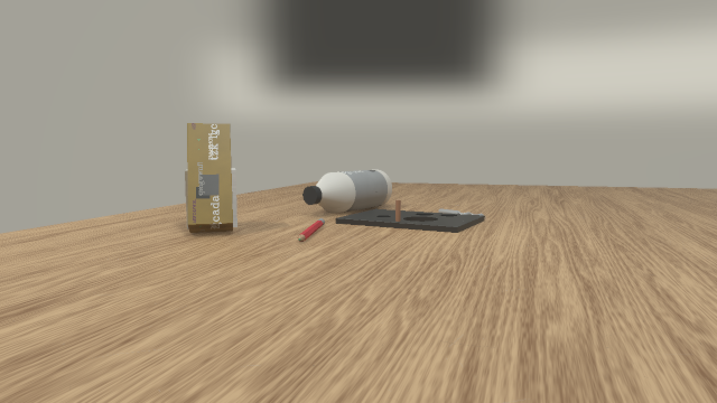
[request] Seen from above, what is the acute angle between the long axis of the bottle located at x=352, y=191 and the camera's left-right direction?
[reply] Approx. 54 deg
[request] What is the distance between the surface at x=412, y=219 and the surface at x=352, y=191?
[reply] Approx. 13.6cm
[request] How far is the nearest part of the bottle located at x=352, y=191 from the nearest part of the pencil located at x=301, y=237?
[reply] Approx. 8.5cm
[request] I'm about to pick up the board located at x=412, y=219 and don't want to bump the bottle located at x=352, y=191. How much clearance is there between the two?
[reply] Approx. 3.3cm
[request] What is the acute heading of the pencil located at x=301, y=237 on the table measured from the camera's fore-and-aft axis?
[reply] Approx. 6 deg
